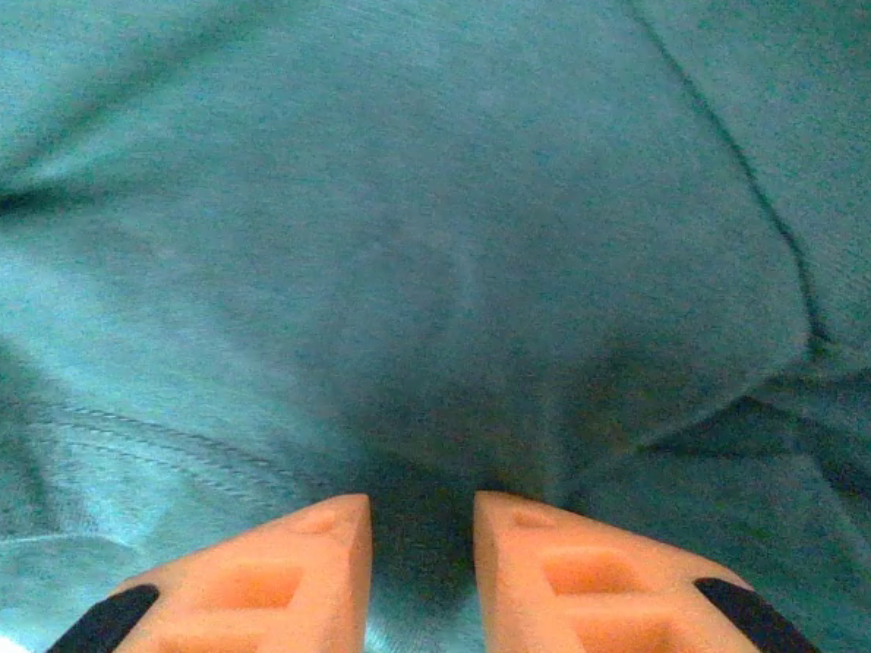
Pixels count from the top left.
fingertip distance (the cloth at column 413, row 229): 4.7 cm
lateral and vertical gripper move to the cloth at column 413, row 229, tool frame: left by 0.1 cm, then up by 4.5 cm
